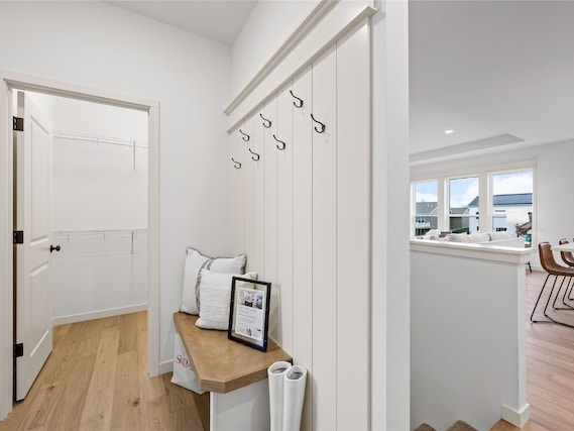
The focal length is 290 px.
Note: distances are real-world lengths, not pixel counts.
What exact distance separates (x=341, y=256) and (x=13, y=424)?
6.89 feet

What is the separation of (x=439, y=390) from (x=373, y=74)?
217 centimetres

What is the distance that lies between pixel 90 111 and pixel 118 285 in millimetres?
1975

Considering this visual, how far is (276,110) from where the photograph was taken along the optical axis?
1.63m

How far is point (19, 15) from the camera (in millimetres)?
1815

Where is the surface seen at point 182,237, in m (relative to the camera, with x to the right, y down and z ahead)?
(-0.81, 0.17, 2.30)

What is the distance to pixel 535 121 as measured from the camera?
4342 mm

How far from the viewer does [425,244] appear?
2131mm

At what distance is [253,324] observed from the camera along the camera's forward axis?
1583mm

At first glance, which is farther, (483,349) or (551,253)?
(551,253)

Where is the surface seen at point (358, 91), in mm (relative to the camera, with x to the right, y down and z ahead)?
(258, -446, 1036)

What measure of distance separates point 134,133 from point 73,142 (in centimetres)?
61

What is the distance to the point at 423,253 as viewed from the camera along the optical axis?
2139mm

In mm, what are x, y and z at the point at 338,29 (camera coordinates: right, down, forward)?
(198, -710, 1106)

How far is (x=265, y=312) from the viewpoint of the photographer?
5.07ft

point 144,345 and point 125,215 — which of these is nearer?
point 144,345

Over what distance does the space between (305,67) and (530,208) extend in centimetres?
679

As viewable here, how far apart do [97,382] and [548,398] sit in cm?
300

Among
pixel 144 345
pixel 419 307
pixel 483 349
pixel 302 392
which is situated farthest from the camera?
pixel 144 345

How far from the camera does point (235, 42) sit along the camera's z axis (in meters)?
2.39

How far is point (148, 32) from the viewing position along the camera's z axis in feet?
7.20

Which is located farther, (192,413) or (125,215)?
(125,215)

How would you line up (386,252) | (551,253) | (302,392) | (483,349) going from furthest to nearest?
(551,253)
(483,349)
(302,392)
(386,252)
